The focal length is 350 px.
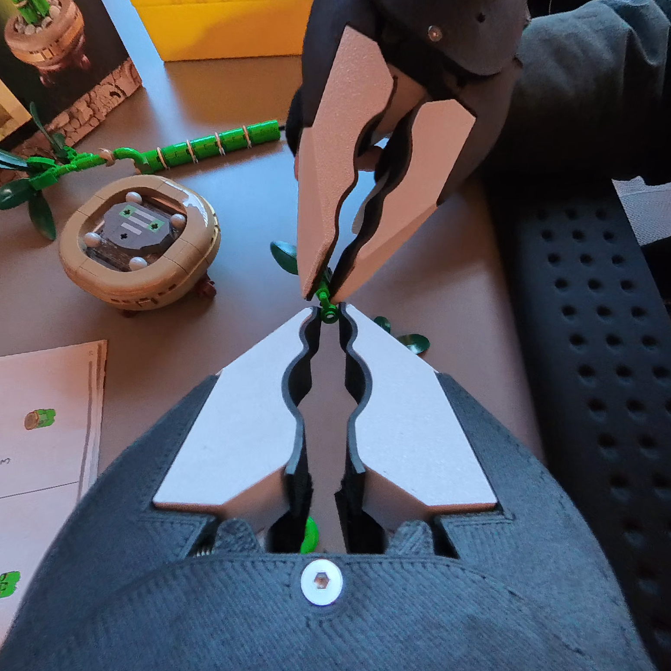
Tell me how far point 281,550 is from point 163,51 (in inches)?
19.19

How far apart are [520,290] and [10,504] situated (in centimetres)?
36.4

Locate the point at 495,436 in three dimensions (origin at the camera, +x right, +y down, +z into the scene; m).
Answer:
(0.036, 0.022, 0.077)

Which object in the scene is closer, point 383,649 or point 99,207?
point 383,649

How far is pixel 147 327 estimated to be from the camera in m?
0.261

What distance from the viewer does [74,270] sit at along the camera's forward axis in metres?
0.219

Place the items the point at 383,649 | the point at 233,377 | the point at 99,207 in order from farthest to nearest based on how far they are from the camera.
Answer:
the point at 99,207
the point at 233,377
the point at 383,649

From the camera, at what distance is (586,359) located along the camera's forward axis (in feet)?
0.741

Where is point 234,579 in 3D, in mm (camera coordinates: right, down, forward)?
(-14, 35, 50)

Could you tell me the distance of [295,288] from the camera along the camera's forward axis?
0.898 ft

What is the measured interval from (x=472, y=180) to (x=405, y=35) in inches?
8.02

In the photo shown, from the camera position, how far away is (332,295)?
14.9 centimetres

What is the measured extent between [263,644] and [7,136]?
0.417 metres

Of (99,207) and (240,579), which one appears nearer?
(240,579)

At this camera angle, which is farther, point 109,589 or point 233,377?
point 233,377

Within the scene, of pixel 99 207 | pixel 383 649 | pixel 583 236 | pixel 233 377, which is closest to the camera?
pixel 383 649

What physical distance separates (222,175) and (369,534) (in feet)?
1.031

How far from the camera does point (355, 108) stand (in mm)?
137

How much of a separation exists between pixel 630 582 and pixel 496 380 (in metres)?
0.122

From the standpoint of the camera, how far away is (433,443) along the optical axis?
2.98 inches

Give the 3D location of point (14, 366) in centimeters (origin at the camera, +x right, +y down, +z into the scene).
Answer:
(-23.1, 2.2, 24.9)

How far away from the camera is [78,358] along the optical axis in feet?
0.818

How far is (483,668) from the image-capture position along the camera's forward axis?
42mm
